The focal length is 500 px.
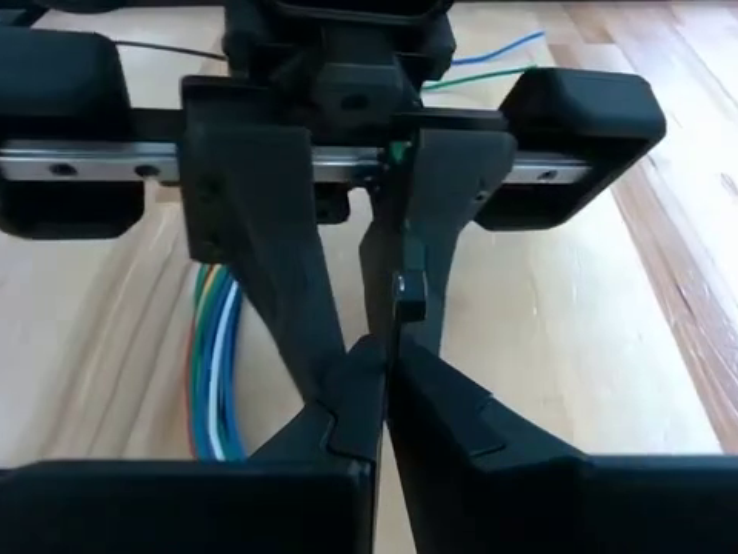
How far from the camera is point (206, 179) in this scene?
0.369 feet

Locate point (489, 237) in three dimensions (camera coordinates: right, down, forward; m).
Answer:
(0.052, -0.017, 0.217)

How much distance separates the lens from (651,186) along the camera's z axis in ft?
0.779

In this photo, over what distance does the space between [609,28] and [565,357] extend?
27.8 cm

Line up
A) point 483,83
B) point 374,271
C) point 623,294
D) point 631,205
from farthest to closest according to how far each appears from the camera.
point 483,83, point 631,205, point 623,294, point 374,271

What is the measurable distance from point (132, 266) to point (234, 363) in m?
0.070

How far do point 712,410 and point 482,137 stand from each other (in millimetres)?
123

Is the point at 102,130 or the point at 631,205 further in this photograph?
the point at 631,205

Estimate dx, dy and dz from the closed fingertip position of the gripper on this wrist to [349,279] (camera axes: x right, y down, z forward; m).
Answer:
(-0.014, -0.018, 0.094)

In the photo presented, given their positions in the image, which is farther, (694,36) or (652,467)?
(694,36)

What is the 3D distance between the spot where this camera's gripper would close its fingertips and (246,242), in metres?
0.043

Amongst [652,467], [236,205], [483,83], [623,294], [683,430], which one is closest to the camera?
[652,467]

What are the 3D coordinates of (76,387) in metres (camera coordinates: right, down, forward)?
(-0.103, 0.039, 0.170)

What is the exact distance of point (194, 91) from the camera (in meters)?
0.109

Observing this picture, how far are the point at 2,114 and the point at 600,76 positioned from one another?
139 millimetres

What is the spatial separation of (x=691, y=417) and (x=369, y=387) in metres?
0.139

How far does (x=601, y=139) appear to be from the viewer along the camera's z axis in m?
0.135

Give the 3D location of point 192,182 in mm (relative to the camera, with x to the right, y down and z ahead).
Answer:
(-42, -22, 116)

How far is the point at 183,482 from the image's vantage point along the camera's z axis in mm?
33

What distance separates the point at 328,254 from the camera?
21.3 cm

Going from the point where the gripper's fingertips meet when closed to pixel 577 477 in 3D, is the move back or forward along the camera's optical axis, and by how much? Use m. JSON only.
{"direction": "back", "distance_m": 0.073}

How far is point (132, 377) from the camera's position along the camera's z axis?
17.3cm

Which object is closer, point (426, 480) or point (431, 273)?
point (426, 480)

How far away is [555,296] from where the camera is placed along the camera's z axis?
0.197 m

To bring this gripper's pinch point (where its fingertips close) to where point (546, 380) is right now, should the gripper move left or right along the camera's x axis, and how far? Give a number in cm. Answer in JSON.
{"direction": "right", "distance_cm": 5.5}

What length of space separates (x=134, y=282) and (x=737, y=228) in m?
0.258

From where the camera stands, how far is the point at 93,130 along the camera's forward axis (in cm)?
10.7
